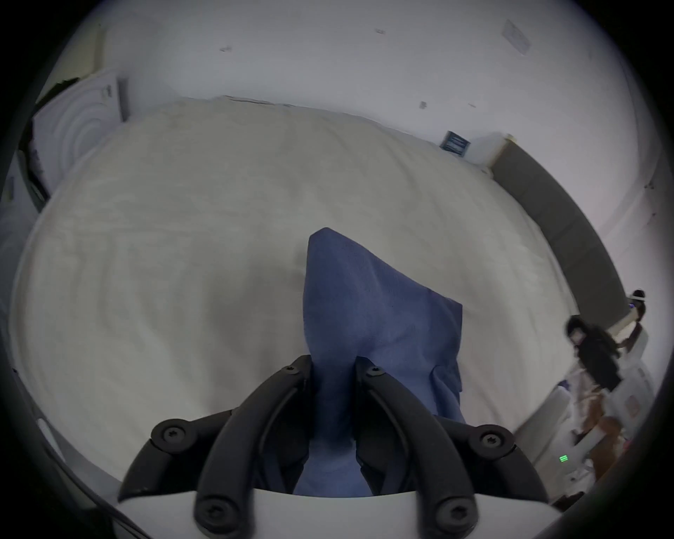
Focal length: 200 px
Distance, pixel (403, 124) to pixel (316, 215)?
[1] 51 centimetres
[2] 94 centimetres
2
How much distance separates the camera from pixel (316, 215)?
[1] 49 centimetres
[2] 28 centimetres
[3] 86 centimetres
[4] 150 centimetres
2
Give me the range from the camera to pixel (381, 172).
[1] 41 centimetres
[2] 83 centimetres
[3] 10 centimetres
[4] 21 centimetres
1
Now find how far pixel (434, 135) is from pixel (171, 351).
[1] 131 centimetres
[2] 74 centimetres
1
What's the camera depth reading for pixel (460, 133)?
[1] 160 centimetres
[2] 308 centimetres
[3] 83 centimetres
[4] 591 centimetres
3
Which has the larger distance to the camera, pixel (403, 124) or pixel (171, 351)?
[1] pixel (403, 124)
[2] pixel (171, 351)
1
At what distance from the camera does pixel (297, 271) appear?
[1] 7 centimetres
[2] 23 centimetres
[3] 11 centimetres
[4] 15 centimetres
2
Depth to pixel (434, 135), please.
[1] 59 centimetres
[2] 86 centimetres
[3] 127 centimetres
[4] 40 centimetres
2
